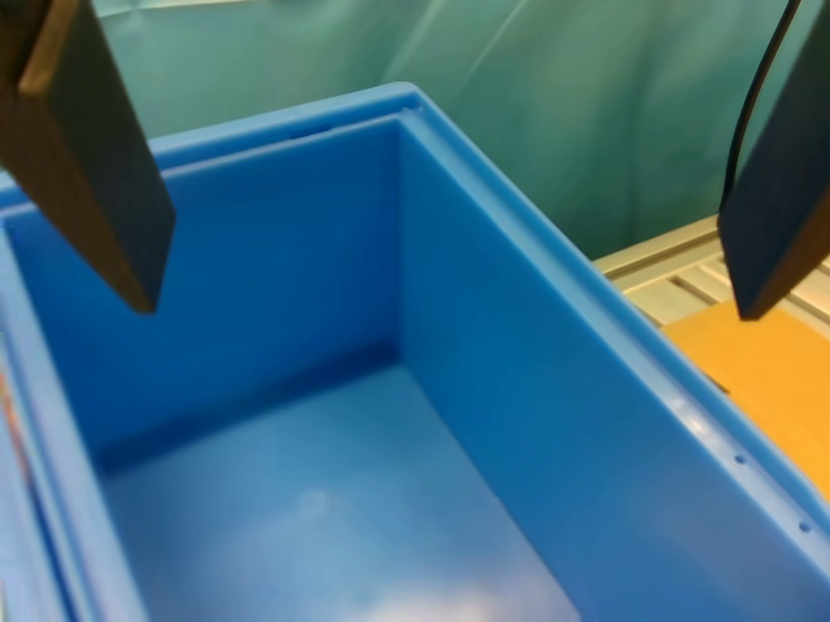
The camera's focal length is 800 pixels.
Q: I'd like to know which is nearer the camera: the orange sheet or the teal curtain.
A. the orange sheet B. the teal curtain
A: A. the orange sheet
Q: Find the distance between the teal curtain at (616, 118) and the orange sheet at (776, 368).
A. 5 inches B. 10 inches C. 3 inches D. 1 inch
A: B. 10 inches
